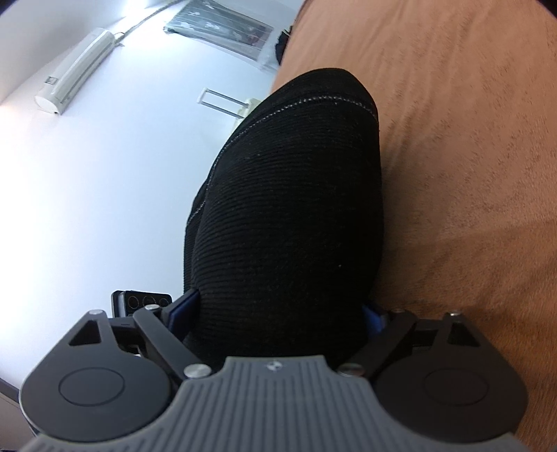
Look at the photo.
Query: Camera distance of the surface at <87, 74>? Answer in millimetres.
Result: That's 1371 millimetres.
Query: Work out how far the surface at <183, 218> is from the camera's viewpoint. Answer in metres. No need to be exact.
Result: Close to 1.57 metres.
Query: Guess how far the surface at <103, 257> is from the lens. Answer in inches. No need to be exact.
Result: The camera is 52 inches from the surface at <103, 257>.
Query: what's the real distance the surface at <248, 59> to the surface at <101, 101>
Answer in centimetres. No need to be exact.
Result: My estimate is 134 centimetres.
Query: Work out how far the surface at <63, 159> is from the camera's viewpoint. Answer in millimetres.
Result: Approximately 1283 millimetres.
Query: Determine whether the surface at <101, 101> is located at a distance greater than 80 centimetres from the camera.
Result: Yes.
